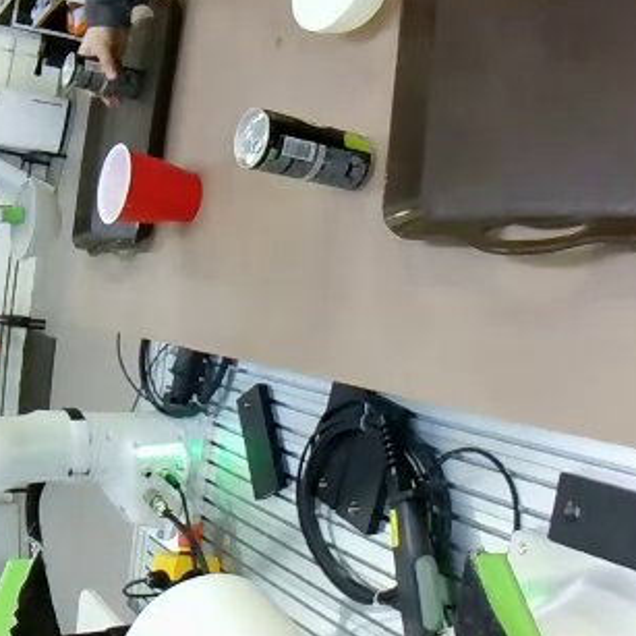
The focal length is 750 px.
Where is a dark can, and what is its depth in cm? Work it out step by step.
Location: (280, 143)
Endpoints: (297, 179), (309, 124)
Apparent span = √((309 - 297)² + (179 - 124)²) = 56 px
True span ≈ 4.8 cm
Distance from the camera = focal length × true span / apparent span = 750 × 4.8 / 56 = 64.3 cm
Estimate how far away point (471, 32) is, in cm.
54.2
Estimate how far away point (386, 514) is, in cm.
80.0
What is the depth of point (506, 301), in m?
0.516
